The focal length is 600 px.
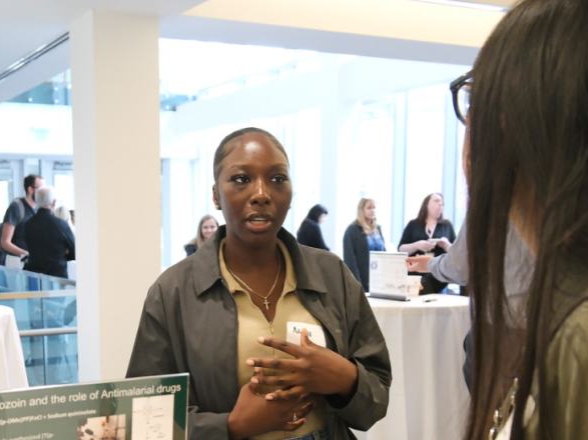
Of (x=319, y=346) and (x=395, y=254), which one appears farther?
(x=395, y=254)

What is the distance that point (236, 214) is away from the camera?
5.00ft

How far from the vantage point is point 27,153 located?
13838 millimetres

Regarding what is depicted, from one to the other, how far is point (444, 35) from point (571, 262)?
18.1ft

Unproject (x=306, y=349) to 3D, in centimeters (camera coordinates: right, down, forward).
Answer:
(3, 28, 131)

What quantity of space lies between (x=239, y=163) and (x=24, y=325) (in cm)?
361

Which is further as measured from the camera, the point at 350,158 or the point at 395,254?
the point at 350,158

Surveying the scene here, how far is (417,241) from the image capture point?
247 inches

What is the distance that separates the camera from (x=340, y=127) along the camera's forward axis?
1059 cm

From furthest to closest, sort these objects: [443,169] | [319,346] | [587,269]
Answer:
[443,169], [319,346], [587,269]

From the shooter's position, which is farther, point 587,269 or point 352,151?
point 352,151

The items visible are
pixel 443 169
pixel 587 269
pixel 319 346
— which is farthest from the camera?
pixel 443 169

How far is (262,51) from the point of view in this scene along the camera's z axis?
1368cm

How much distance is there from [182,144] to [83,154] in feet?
42.2

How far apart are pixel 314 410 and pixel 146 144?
316 cm

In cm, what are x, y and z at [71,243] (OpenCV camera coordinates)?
(-215, 23, 570)

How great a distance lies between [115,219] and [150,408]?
332cm

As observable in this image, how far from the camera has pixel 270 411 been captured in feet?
4.34

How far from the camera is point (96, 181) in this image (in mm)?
4064

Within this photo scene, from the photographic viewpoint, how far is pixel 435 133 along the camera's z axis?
9483mm

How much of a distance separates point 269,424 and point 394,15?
4.78m

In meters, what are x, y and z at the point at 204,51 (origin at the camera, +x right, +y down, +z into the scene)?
(-2.17, -4.10, 14.55)

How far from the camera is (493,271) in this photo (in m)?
0.68
